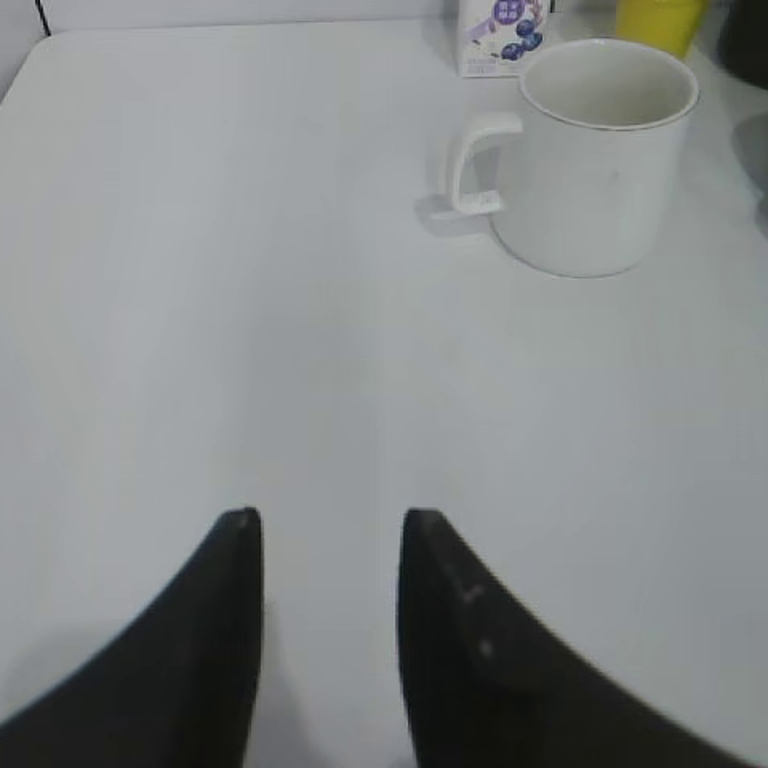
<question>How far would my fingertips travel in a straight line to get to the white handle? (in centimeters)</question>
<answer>30.8</answer>
